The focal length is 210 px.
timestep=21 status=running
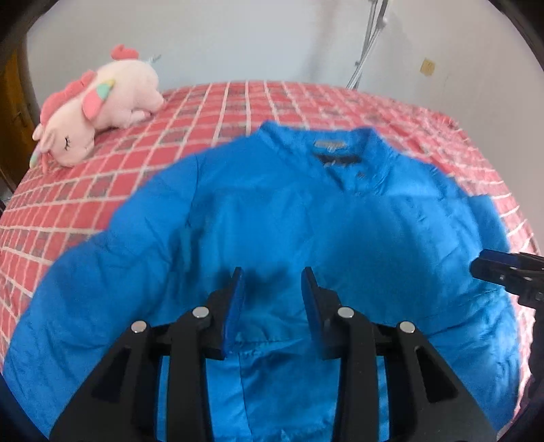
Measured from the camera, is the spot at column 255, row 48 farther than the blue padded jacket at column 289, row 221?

yes

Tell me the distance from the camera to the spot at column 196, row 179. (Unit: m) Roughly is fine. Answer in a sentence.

From where the picture was taken, the spot at column 196, row 179 is about 0.19 m away.

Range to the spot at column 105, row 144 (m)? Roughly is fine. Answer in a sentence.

The picture puts the spot at column 105, row 144 at a depth of 0.28 m.

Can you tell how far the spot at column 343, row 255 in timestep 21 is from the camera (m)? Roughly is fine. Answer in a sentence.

In camera coordinates, the spot at column 343, row 255 in timestep 21 has a depth of 0.15 m.

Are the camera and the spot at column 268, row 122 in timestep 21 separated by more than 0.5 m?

no

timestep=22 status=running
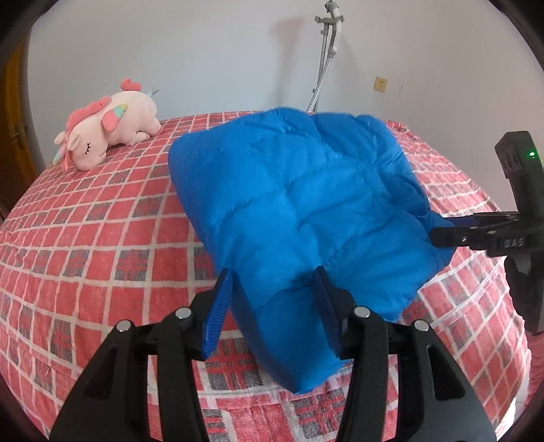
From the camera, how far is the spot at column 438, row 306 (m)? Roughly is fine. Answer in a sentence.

Looking through the camera, the spot at column 438, row 306 is about 0.17 m away.

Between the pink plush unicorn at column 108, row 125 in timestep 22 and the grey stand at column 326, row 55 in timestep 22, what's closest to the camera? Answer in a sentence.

From the camera's viewpoint, the closer of the pink plush unicorn at column 108, row 125 in timestep 22 and the grey stand at column 326, row 55 in timestep 22 is the pink plush unicorn.

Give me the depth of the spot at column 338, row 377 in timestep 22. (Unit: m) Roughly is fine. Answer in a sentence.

The depth at the spot at column 338, row 377 in timestep 22 is 0.13 m.

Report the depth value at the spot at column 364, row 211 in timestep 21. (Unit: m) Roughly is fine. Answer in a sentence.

Seen from the camera, the spot at column 364, row 211 in timestep 21 lies at a depth of 0.18 m.

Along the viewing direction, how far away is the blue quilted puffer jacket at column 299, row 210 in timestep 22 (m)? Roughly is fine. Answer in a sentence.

Seen from the camera, the blue quilted puffer jacket at column 299, row 210 in timestep 22 lies at a depth of 0.14 m.

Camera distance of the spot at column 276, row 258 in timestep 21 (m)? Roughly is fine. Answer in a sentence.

The spot at column 276, row 258 in timestep 21 sits 0.14 m from the camera.

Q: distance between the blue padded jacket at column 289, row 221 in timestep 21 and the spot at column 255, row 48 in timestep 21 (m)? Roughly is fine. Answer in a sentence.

The actual distance between the blue padded jacket at column 289, row 221 in timestep 21 and the spot at column 255, row 48 in timestep 21 is close to 0.90 m.

